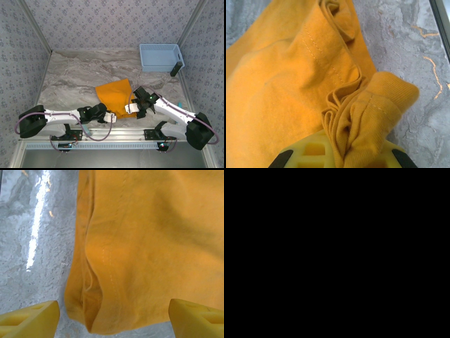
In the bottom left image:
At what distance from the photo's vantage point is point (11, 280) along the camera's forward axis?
121 mm

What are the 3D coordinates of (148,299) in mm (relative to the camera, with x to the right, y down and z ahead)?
(35, 43, 132)

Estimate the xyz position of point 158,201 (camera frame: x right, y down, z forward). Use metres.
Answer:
(0.041, -0.047, 0.120)

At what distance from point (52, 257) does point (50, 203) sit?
0.154ft

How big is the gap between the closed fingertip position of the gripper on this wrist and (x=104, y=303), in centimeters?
2.4

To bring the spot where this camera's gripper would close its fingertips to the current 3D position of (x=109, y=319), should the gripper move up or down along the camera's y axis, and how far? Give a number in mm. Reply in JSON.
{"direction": "down", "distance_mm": 21}

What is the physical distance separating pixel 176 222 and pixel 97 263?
0.082 m

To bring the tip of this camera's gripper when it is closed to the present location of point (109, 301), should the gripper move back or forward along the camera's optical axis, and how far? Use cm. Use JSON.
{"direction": "forward", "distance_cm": 2.3}

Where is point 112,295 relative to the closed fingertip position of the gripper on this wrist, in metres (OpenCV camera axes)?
(-0.001, -0.001, 0.023)

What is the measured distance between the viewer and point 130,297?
128 mm

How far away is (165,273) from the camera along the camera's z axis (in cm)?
13.2

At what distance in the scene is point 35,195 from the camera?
0.367 ft

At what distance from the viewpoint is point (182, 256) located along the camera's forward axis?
5.30 inches

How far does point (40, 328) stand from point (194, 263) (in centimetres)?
14.1

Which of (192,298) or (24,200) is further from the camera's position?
(192,298)

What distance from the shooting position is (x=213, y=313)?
71 mm

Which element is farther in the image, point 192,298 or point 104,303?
point 192,298

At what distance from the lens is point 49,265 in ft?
0.407

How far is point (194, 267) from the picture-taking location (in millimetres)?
138

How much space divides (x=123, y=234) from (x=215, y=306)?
132 mm

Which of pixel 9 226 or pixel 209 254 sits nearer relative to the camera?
pixel 9 226

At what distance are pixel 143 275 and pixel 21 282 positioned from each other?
11.2 cm

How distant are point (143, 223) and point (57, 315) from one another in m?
0.100

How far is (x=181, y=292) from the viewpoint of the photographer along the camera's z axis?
0.137 m

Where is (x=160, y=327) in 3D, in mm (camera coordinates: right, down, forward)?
(56, 85, 158)
